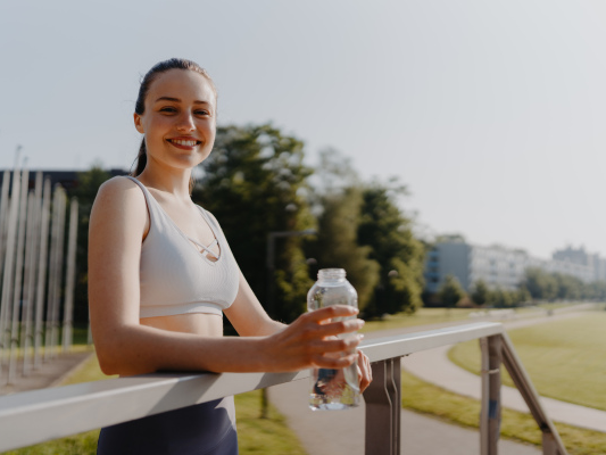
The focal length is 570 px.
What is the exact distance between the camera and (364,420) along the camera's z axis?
1660 millimetres

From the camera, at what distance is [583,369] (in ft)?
51.6

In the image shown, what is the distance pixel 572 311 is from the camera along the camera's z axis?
48.4m

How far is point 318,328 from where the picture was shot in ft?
2.73

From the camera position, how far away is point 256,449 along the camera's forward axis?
18.6 ft

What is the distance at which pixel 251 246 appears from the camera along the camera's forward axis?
100 feet

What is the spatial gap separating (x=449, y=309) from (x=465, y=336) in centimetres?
6603

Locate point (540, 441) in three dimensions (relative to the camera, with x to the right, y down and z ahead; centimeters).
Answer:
(121, 109, 294)

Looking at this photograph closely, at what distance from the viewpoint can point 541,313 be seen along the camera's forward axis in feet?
169

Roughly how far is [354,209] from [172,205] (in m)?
40.0

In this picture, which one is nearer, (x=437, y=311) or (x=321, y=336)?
(x=321, y=336)

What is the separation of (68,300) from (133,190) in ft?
55.9

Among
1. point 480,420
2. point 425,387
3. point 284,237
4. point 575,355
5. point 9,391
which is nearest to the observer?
point 480,420

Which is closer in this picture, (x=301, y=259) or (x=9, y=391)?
(x=9, y=391)

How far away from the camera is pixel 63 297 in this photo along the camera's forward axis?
140 feet

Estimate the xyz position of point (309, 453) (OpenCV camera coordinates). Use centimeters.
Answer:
(4, 123, 313)

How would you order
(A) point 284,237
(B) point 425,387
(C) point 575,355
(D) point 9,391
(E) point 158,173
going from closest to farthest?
(E) point 158,173 < (B) point 425,387 < (D) point 9,391 < (C) point 575,355 < (A) point 284,237

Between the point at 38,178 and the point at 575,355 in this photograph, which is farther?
the point at 575,355

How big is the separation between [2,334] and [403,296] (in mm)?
35572

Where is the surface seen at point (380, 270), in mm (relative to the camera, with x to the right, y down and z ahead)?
(5806, 3202, 43167)

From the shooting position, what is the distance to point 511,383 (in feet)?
8.52

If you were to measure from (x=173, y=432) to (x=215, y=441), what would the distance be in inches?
4.9

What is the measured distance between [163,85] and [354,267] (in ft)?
123
